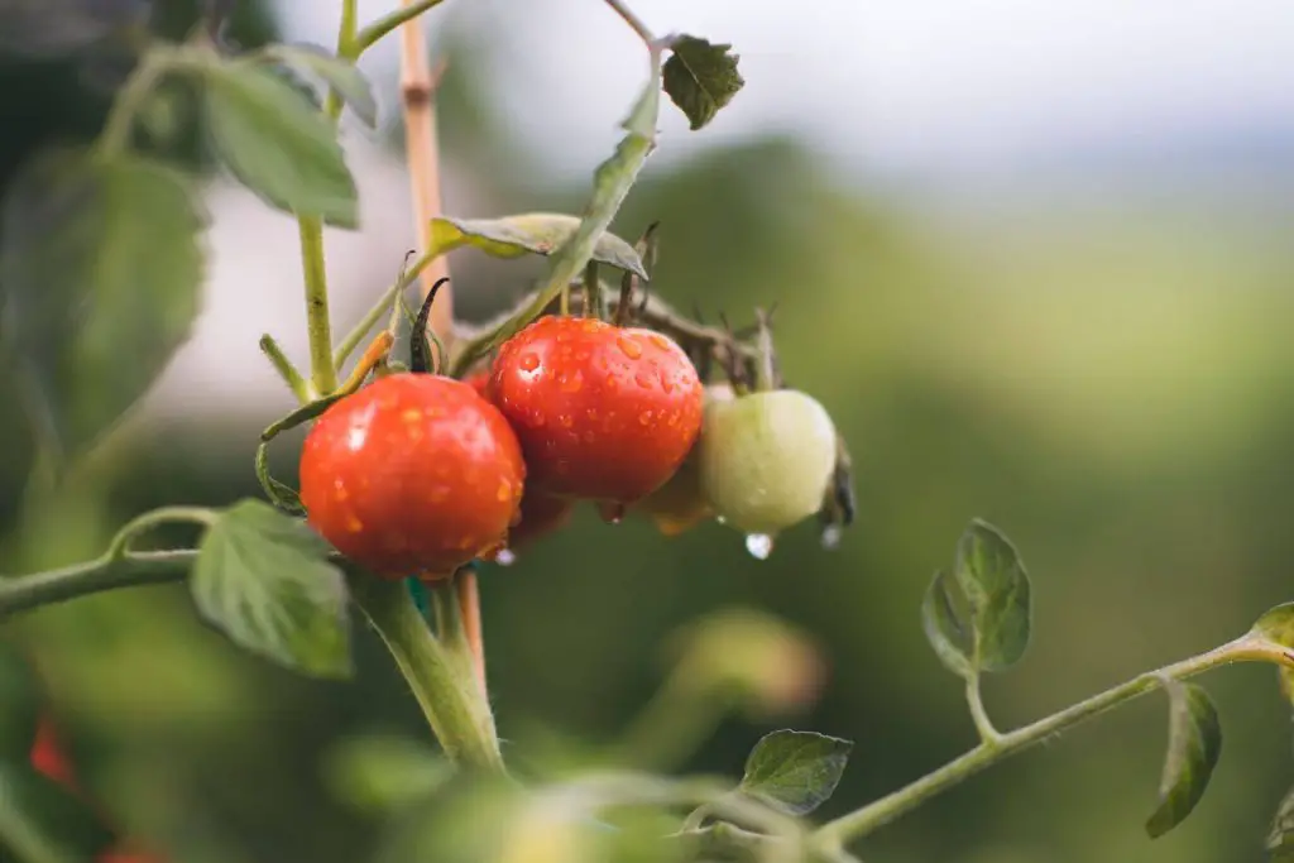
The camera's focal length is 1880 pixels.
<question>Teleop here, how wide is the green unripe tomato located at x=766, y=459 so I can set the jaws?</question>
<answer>2.8 cm</answer>
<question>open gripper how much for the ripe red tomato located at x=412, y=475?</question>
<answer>3.8 cm</answer>
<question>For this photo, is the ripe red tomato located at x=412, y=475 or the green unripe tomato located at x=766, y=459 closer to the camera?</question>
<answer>the ripe red tomato</answer>
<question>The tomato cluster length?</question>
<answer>9.8 cm</answer>
